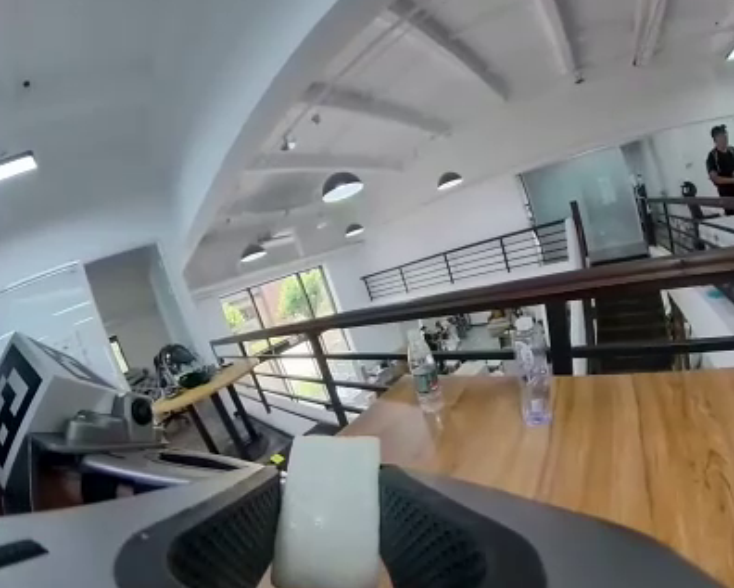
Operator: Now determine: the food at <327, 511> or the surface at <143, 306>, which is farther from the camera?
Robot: The surface at <143, 306>
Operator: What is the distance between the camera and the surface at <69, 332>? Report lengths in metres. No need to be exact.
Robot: 1.90 metres
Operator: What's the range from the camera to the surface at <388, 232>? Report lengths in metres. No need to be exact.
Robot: 7.14 metres
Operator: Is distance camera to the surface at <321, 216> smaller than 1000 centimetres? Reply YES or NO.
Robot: YES
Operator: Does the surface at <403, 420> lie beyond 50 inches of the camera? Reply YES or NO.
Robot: NO
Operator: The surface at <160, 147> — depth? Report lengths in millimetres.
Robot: 2425 millimetres
